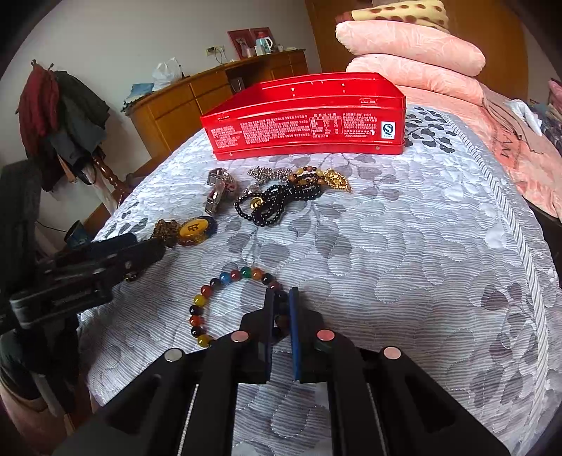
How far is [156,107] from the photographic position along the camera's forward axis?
111.2cm

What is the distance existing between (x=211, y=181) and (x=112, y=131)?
183.5 centimetres

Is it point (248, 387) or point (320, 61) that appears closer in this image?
point (248, 387)

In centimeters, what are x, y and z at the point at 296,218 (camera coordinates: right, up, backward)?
(1.2, 1.7, -16.9)

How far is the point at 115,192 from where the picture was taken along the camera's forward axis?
1.244 metres

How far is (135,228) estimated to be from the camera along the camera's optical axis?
22.1 centimetres

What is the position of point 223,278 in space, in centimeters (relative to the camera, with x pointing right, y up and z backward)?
(-3.9, -2.7, -14.1)

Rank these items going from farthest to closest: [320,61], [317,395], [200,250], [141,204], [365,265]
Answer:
[320,61], [141,204], [200,250], [365,265], [317,395]

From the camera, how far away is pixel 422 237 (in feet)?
0.422

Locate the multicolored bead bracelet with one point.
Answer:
(224, 298)

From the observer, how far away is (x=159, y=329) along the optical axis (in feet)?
0.409

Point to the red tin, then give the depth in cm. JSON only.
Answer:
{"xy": [305, 119], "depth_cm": 20.0}

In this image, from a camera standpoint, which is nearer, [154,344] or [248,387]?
[248,387]

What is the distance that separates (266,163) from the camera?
0.240m

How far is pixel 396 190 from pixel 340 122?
0.301ft

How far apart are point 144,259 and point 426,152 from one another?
11.89 inches

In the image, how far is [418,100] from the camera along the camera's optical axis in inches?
20.26

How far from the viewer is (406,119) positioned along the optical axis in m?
0.264

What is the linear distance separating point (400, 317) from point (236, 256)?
116mm
